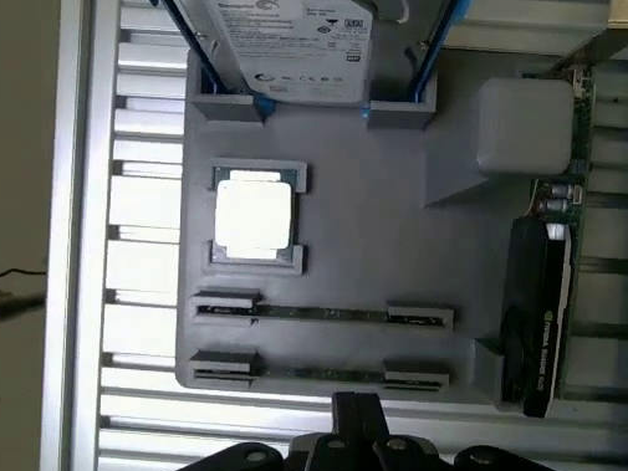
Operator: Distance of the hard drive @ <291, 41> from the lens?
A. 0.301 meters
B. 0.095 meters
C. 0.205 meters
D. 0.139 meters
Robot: C
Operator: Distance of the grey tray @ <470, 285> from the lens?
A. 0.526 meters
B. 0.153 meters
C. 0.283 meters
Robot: C
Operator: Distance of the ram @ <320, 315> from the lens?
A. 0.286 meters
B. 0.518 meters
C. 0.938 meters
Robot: A
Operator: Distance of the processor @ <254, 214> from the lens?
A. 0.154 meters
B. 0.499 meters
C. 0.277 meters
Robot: C
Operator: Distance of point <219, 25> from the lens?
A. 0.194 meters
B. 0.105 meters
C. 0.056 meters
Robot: A
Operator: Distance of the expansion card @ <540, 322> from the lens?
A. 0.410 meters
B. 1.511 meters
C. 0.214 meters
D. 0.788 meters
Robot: C
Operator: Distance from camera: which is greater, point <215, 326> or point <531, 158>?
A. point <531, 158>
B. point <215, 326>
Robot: B
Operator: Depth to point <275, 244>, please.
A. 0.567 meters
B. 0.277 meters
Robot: B
